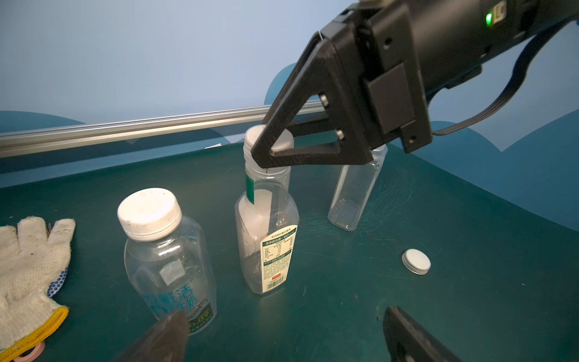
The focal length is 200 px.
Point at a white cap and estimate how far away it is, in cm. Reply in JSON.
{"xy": [150, 213], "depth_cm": 13.3}
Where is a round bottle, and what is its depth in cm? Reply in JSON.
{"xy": [169, 269], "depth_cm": 14.9}
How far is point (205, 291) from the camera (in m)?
0.195
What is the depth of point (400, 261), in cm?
32.8
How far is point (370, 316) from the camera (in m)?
0.262
